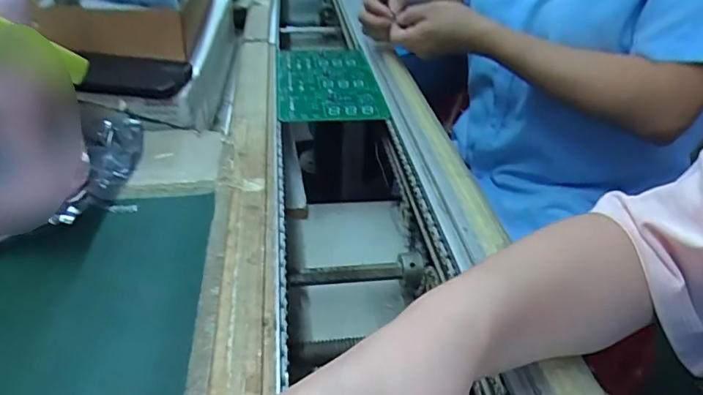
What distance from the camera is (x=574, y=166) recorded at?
2.082ft

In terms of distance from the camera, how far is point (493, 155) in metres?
0.698

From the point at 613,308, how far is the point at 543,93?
35.7 centimetres

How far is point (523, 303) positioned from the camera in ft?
0.728

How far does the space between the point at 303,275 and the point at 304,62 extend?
0.344m

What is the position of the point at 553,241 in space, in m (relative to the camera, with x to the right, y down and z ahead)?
(0.117, 0.026, 0.289)

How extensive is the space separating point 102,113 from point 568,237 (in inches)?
15.80

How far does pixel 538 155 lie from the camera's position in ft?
2.124

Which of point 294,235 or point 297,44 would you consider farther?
point 297,44

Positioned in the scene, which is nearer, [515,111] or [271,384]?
[271,384]

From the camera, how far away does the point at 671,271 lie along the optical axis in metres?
0.278

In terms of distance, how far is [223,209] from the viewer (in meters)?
0.384

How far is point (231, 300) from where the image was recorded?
1.019 ft

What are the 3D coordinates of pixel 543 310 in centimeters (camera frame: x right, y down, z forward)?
(9.1, 5.4, 23.8)

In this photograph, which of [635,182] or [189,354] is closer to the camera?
[189,354]

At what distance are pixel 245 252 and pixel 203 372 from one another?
0.323 feet

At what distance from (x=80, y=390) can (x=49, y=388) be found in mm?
16

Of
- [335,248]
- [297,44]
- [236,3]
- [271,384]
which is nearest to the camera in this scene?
[271,384]

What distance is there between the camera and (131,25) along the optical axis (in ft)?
1.725

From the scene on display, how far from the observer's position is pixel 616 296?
279mm

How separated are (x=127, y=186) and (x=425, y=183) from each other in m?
0.250

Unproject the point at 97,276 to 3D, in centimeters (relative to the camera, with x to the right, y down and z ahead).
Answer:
(-16.3, 5.1, 32.2)

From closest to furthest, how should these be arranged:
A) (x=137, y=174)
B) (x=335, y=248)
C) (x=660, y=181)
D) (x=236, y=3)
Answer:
(x=137, y=174)
(x=335, y=248)
(x=660, y=181)
(x=236, y=3)
